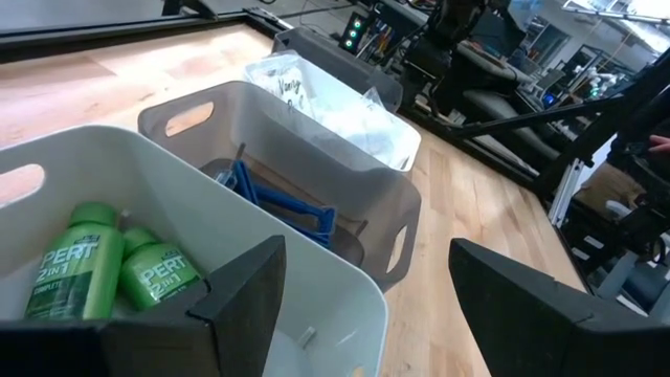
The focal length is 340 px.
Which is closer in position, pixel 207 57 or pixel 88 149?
pixel 88 149

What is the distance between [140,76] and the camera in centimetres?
44.0

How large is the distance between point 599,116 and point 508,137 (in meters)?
0.18

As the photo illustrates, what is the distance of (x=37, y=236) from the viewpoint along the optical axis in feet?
0.66

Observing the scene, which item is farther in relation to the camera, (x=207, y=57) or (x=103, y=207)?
(x=207, y=57)

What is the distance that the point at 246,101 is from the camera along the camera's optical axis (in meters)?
0.33

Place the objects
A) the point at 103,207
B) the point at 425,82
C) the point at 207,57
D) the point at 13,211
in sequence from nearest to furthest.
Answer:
1. the point at 13,211
2. the point at 103,207
3. the point at 207,57
4. the point at 425,82

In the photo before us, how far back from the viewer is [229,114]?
0.34 m

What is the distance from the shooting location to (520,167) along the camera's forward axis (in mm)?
764

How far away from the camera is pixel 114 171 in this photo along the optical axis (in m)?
0.21

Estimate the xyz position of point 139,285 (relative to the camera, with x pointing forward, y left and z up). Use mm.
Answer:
(206, 122, -58)

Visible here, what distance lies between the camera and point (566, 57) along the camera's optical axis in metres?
3.05

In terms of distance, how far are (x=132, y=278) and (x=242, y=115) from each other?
7.57 inches

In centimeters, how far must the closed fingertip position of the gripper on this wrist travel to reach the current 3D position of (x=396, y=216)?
22.9

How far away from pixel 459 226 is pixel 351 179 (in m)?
0.22

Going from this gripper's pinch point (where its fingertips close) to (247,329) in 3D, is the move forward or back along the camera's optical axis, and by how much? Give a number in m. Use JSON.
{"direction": "back", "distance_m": 0.035}

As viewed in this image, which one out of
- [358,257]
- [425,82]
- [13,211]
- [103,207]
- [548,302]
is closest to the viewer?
[548,302]

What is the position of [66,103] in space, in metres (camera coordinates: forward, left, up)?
(0.352, 0.285, 0.093)

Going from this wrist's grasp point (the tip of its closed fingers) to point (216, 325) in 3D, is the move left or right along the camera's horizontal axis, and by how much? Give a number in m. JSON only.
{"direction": "left", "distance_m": 0.032}

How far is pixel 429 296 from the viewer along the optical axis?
1.167 ft

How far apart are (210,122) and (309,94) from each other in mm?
142

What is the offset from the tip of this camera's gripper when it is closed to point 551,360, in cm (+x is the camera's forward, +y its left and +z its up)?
(-4.6, -3.0, -1.3)

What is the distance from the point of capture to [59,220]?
0.688ft

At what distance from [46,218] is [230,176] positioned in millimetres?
129

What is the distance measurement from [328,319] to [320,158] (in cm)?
17.4

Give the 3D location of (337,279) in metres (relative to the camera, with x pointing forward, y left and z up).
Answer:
(0.207, 0.000, -0.054)
